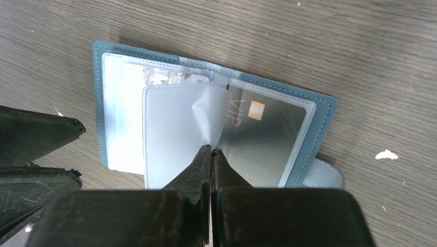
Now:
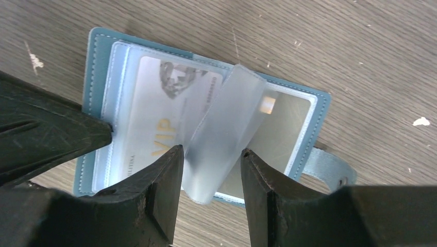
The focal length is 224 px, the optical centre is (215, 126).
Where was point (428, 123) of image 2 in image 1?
[396, 156]
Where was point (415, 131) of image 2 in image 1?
[380, 165]
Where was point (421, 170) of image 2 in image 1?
[400, 209]
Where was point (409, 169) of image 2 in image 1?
[384, 207]
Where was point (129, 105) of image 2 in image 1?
moved
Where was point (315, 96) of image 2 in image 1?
moved
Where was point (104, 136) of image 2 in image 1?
moved
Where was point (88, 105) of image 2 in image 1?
moved
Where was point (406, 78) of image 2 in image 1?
[351, 107]
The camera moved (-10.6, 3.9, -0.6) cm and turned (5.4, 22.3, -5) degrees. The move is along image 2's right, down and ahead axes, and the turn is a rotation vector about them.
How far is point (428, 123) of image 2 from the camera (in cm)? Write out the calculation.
Same point in image 1: (396, 156)
Lens distortion: small
With the camera's turn undone = (396, 156) rotated by (-5.4, -22.3, 5) degrees = (280, 180)
Shift in x = 280 - 428 = -148 px
Pixels from centre = 280 - 215 = 65 px
Depth = (focal length * move right - pixels from centre * move ahead) / shift = (224 * (-10.6) - 65 * (-0.6)) / (-148) = (-2374.4 - (-39)) / (-148) = -2335.4 / (-148) = 15.8 cm
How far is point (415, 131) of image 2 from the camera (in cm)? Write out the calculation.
Same point in image 1: (380, 165)
Lens distortion: small
With the camera's turn undone = (380, 165) rotated by (-5.4, -22.3, 5) degrees = (269, 188)
Shift in x = 269 - 415 = -146 px
Pixels from centre = 269 - 215 = 54 px
Depth = (focal length * move right - pixels from centre * move ahead) / shift = (224 * (-10.6) - 54 * (-0.6)) / (-146) = (-2374.4 - (-32.4)) / (-146) = -2342 / (-146) = 16.0 cm
